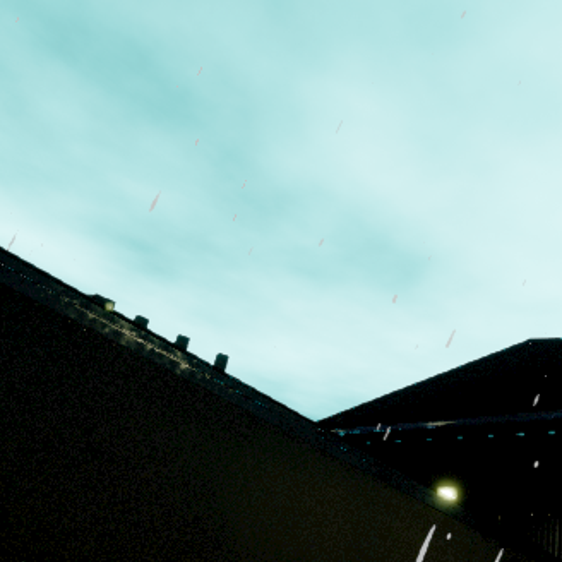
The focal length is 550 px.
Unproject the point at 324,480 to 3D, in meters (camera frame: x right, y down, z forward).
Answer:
(0.44, 2.05, 5.27)

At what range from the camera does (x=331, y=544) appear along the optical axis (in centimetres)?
511

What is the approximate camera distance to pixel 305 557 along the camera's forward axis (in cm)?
490

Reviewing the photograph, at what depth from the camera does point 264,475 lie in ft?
16.1

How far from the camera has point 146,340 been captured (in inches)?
184

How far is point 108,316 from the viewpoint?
14.9ft

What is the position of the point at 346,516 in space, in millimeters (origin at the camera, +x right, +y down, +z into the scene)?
(670, 2470, 5313)

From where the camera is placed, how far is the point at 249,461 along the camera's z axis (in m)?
4.85

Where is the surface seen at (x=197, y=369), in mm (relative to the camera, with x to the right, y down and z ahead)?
(-695, 826, 4857)

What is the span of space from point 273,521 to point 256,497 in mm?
293

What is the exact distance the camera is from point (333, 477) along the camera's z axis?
5.34m

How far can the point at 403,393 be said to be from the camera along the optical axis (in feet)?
63.6

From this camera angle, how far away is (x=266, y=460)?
4.95 metres
